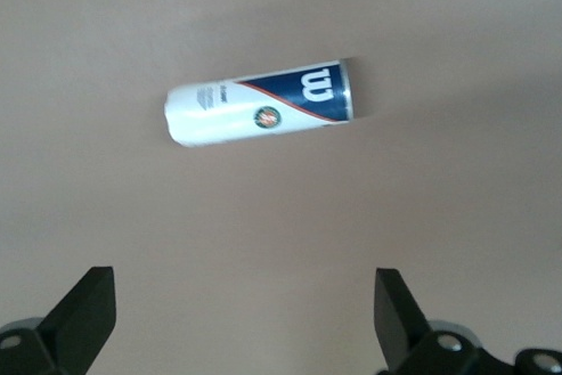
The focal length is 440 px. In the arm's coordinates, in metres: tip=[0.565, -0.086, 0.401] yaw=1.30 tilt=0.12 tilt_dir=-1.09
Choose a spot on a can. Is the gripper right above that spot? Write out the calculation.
Can: pixel (300, 98)
Spot straight below the gripper: (291, 128)
Offset right in the image ≈ 0.011 m
Offset up in the image ≈ 0.035 m
Image right, in the arm's axes = (cos(yaw), sin(yaw)) = (cos(1.30), sin(1.30)) = (0.267, 0.964)
Image up, in the arm's axes = (-sin(yaw), cos(yaw)) = (-0.964, 0.267)
Move = offset right · image right + offset up · image up = 0.011 · (0.267, 0.964) + 0.035 · (-0.964, 0.267) = (-0.031, 0.020) m
New position = tip + move = (0.565, -0.086) + (-0.031, 0.020) = (0.534, -0.066) m
Distance to move = √((-0.031)² + 0.020²) = 0.037 m
Lined up (within 0.02 m)? 0.037 ≥ 0.02, so no
